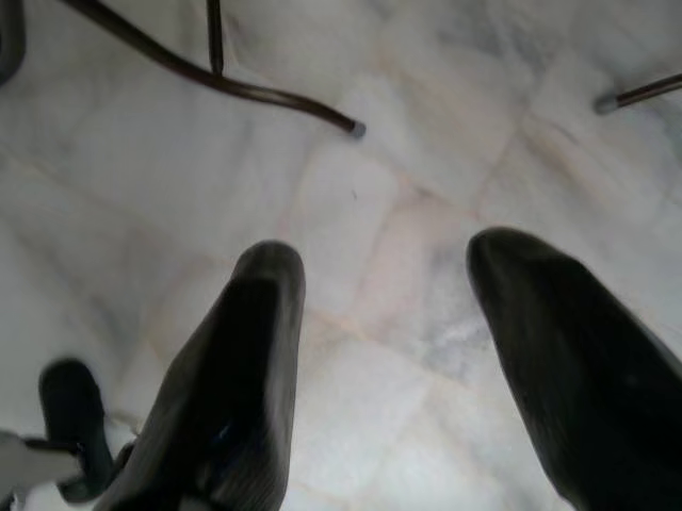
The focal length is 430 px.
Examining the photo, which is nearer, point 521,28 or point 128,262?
point 128,262

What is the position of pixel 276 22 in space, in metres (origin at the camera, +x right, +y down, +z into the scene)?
(-0.105, -0.379, 0.704)

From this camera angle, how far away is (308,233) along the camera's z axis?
0.656 meters

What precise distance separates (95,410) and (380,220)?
48.4cm

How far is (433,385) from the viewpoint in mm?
649

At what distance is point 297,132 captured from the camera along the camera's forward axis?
674mm

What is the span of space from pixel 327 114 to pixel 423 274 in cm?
27.8

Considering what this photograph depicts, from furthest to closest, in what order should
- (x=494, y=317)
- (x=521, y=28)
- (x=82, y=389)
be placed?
(x=521, y=28), (x=82, y=389), (x=494, y=317)

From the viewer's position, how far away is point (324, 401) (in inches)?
24.83

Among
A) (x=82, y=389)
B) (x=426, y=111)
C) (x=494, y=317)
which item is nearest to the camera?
(x=494, y=317)

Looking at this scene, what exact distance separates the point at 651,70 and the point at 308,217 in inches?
28.66

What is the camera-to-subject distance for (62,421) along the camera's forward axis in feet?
1.840

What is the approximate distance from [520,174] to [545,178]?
4.7 cm

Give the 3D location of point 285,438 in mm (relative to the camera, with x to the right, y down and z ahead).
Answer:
(-9, 32, 74)

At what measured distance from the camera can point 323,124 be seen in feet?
2.230

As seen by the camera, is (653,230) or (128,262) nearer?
(128,262)

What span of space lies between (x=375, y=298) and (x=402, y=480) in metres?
0.269

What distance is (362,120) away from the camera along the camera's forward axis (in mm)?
689

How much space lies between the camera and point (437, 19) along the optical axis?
759 millimetres

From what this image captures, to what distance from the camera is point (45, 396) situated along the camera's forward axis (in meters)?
0.581

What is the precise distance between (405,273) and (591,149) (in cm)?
42.3

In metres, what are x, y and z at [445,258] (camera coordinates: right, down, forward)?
(0.165, 0.009, 0.672)

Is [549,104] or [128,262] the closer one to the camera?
[128,262]
